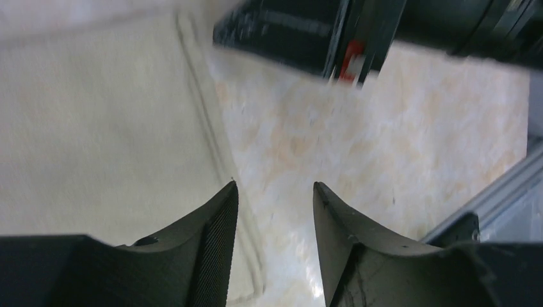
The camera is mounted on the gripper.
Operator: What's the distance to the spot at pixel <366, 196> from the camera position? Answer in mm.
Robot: I'd say 304 mm.
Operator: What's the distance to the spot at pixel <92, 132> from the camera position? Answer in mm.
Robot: I'd say 179 mm.
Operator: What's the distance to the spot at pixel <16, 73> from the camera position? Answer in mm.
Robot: I'd say 157 mm.
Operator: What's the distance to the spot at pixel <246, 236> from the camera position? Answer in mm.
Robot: I'd say 249 mm.
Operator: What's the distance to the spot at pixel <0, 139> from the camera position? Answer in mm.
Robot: I'd say 160 mm.
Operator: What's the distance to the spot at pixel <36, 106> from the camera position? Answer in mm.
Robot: I'd say 164 mm.
